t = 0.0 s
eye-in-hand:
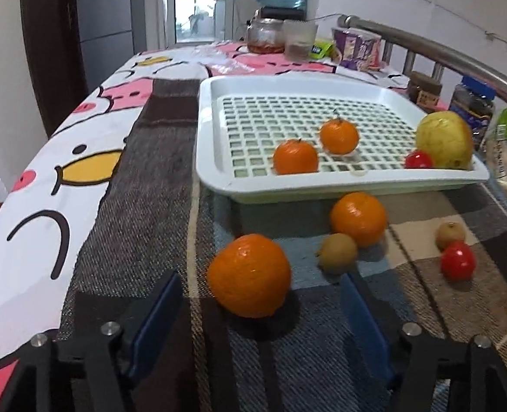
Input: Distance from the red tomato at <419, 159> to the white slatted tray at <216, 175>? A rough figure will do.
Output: Approximately 187 mm
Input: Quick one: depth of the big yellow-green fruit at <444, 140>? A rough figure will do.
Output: Approximately 208 mm
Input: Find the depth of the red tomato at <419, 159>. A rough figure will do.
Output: Approximately 216 mm
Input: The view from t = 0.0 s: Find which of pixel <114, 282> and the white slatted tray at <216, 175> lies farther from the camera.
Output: The white slatted tray at <216, 175>
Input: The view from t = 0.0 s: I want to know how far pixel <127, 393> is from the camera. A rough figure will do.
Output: Approximately 48 mm
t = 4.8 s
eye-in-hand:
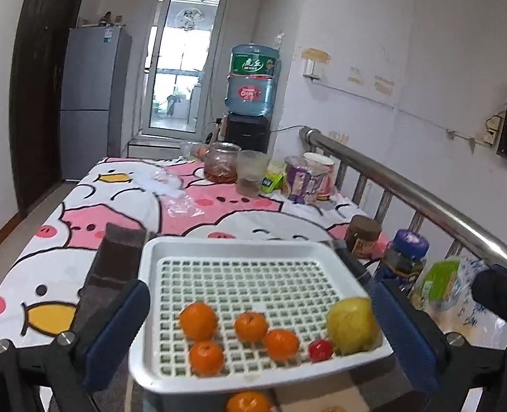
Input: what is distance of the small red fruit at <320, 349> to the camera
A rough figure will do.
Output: Approximately 262 mm
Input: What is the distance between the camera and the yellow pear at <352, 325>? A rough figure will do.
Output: Approximately 265 mm
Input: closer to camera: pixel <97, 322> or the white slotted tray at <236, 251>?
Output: Pixel <97, 322>
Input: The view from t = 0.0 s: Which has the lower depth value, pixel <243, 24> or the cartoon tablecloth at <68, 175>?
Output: The cartoon tablecloth at <68, 175>
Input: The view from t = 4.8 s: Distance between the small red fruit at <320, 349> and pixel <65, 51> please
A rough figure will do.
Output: Approximately 2608 mm
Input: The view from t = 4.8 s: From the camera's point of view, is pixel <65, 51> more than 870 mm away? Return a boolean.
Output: True
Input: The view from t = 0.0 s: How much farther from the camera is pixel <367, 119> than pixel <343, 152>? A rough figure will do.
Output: Approximately 87 mm
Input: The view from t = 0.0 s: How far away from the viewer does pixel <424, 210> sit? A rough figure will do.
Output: Approximately 213 mm
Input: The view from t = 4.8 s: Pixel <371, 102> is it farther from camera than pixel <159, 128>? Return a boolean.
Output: False
